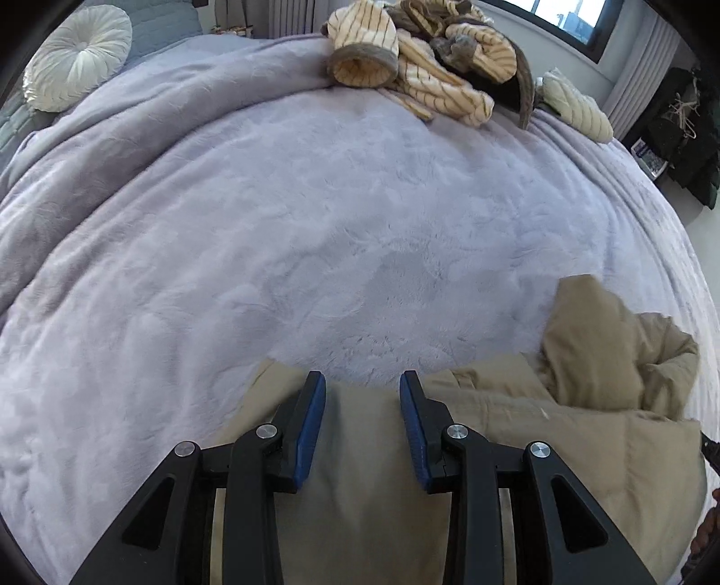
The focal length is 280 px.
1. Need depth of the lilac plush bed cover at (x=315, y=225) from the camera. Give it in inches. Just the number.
8.5
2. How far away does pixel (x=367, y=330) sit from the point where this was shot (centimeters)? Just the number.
17.9
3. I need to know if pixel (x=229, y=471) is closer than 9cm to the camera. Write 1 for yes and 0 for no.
1
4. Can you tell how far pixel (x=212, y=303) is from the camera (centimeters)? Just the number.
17.8
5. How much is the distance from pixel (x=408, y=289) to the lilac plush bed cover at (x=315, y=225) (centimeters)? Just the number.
9.0
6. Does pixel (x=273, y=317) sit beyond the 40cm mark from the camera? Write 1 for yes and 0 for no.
0
